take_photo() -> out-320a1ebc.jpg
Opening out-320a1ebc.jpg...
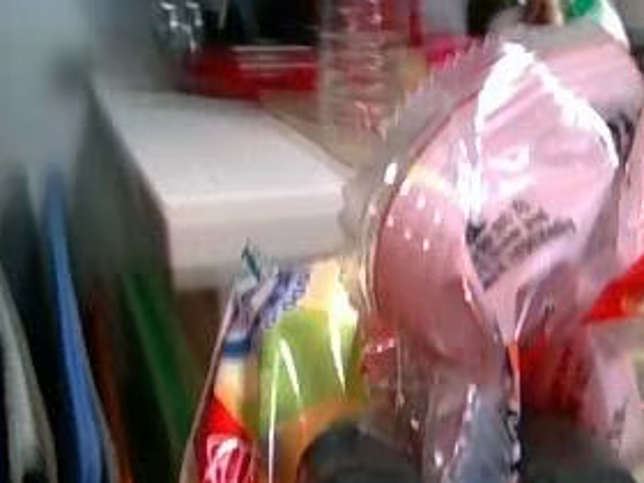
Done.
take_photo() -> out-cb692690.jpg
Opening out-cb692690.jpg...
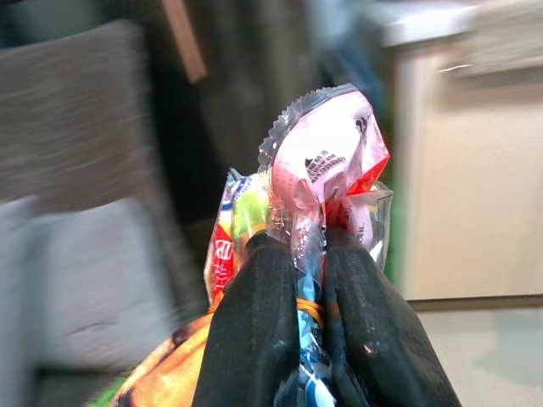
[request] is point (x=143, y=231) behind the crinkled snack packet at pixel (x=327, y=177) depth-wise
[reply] Yes
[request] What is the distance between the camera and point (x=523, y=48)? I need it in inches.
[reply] 22.0 inches
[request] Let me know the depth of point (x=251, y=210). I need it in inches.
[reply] 4.5 inches
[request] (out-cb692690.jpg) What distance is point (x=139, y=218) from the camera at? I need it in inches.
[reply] 19.2 inches
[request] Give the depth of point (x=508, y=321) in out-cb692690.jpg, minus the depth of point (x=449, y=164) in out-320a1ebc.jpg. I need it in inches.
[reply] 32.4 inches
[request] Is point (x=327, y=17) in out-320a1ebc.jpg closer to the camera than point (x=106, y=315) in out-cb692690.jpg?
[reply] No
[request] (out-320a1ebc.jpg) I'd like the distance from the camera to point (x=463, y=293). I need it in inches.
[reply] 3.3 inches
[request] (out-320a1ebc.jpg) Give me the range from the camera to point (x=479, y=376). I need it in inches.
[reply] 3.3 inches
